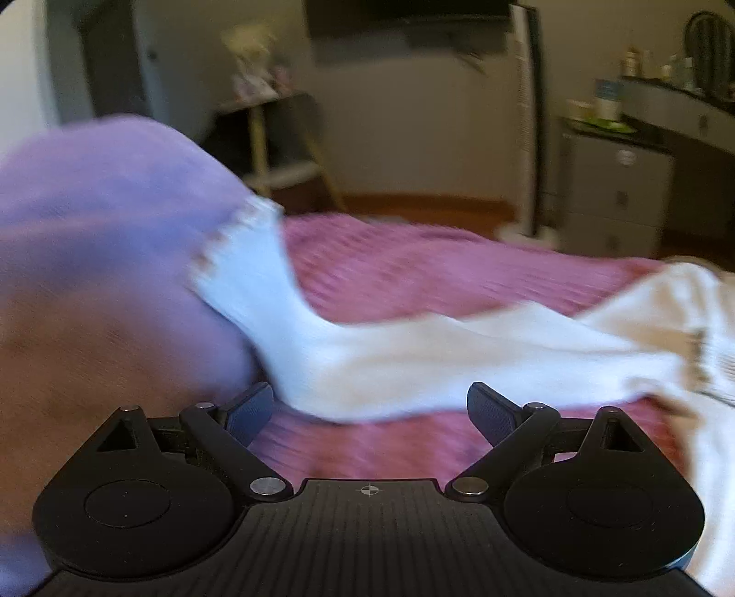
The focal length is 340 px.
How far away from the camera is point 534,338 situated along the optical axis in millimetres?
229

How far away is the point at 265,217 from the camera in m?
0.212

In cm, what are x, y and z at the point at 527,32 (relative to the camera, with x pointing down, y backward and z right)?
(-97.3, -83.5, 56.4)

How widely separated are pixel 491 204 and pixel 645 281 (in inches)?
55.35

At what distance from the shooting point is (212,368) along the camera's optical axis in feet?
0.543

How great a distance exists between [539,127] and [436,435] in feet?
4.203

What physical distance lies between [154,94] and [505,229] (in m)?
2.294

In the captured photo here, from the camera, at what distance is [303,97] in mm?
1522

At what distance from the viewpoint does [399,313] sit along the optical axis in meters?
0.287

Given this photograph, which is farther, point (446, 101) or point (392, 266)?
point (446, 101)

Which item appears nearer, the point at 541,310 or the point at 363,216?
the point at 541,310

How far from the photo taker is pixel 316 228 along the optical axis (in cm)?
44.9

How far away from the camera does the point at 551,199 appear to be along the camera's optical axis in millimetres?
1227

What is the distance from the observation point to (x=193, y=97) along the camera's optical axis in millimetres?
1600

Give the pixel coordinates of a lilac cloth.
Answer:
[101, 221]

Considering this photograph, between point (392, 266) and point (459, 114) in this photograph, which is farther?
point (459, 114)

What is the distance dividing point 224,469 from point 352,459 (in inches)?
5.77

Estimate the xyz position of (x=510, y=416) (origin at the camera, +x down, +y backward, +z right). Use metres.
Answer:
(0.036, -0.100, 0.045)
